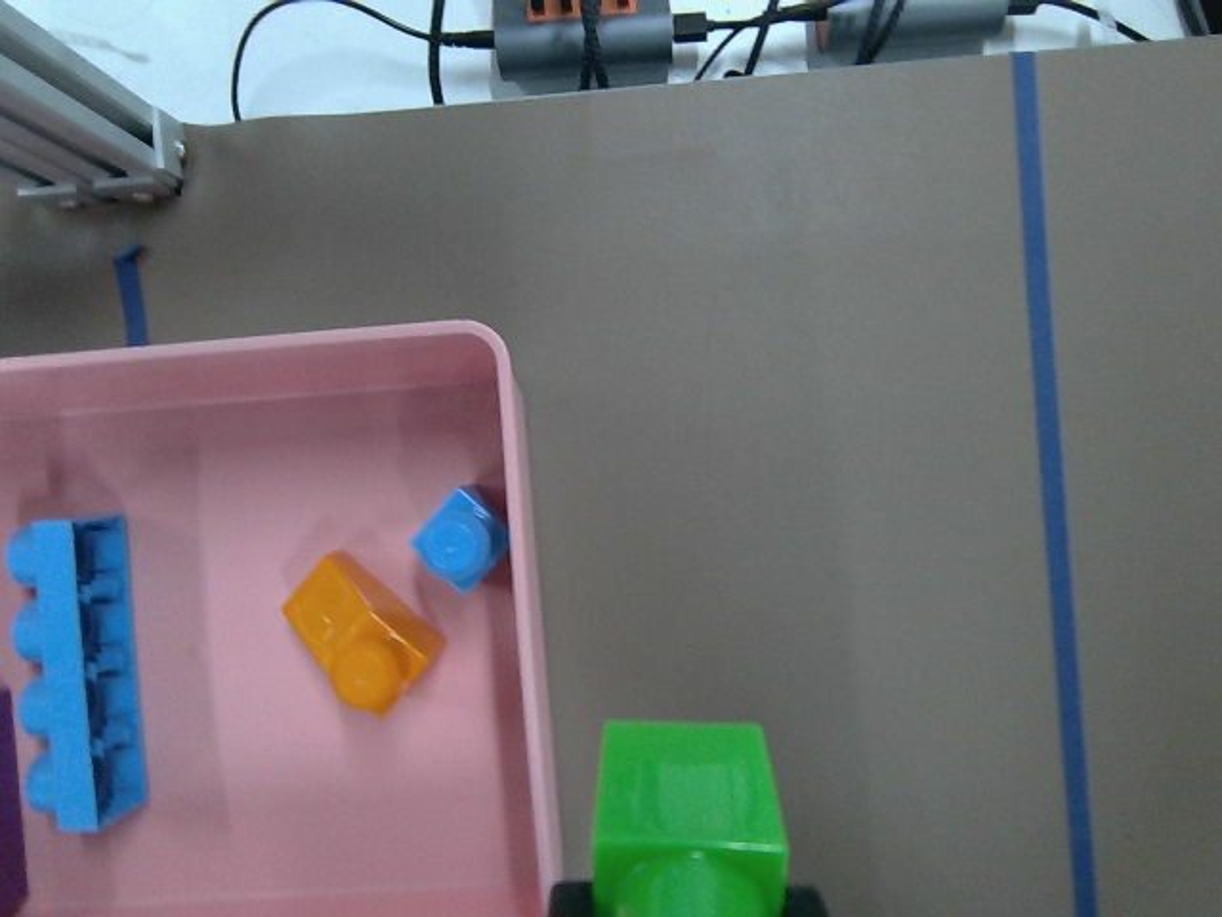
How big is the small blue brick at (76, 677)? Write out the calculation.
Real size ~ 12.9 cm
Edge pixels: (63, 520), (89, 832)
Size in pixels = sqrt((89 - 63)**2 + (832 - 520)**2) = 313 px
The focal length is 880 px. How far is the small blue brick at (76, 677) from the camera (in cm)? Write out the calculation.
Distance from the camera = focal length * real size / size in pixels = 880 * 12.9 / 313 = 36.3 cm
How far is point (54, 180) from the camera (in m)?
0.365
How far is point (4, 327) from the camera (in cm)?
39.6
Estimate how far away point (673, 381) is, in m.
0.389
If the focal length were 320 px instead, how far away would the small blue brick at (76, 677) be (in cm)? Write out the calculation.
Distance from the camera = focal length * real size / size in pixels = 320 * 12.9 / 313 = 13.2 cm
